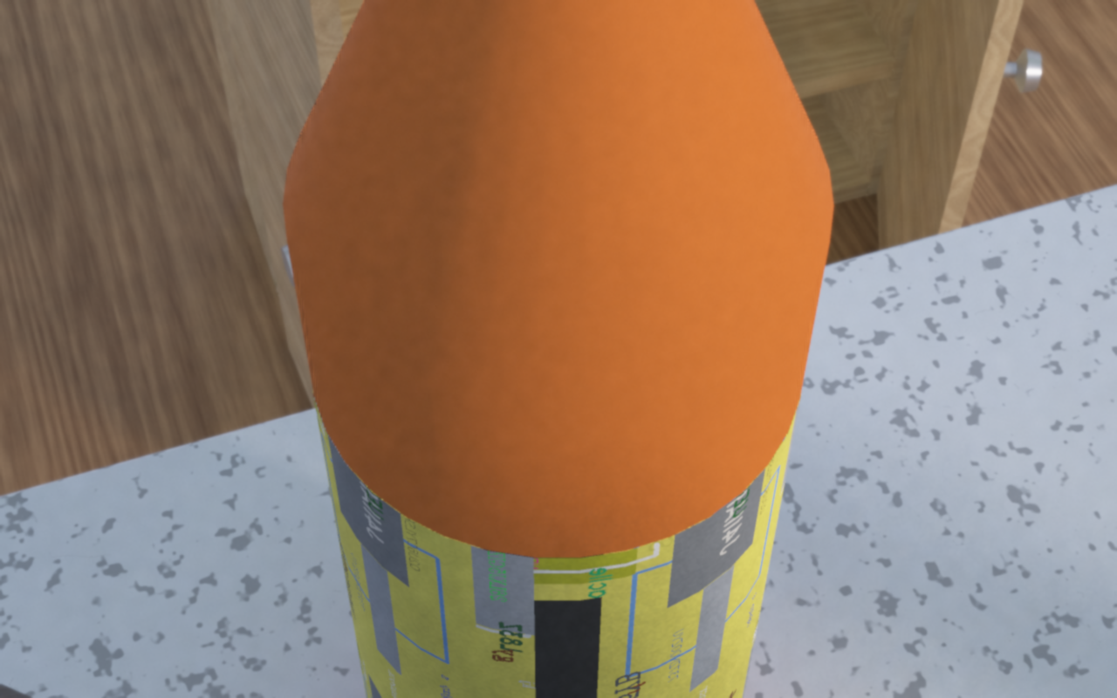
### What's the camera's distance to the spot at (881, 301) (meters)? Answer in JSON.
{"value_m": 0.477}

### farther from camera: the spot at (1044, 165) or the spot at (579, 51)? Answer in JSON.
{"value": "spot at (1044, 165)"}

### Is the spot at (150, 488) nearer than 0.7 metres to the camera or not? Answer in JSON.
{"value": true}

### So how far away from us is the spot at (255, 407) in this picture (meters)? Answer in JSON.
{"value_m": 1.422}

